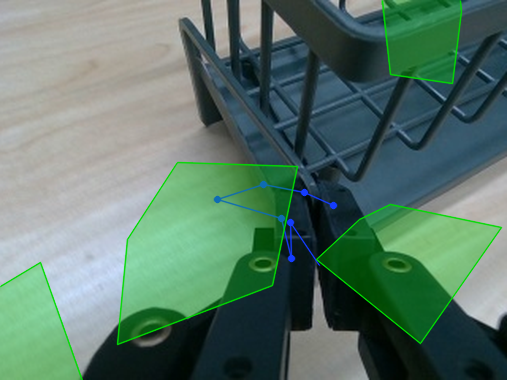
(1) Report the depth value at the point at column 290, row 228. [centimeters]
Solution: 8.0cm
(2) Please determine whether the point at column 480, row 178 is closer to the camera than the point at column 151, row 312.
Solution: No
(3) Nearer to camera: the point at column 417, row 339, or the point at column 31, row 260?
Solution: The point at column 417, row 339
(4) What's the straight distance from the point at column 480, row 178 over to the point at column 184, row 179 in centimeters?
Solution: 15.2cm
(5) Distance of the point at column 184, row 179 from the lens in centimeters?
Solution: 16.7cm
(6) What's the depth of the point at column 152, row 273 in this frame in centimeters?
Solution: 14.6cm
